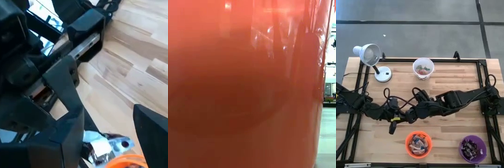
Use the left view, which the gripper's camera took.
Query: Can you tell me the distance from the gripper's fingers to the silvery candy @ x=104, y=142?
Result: It measures 22 millimetres.
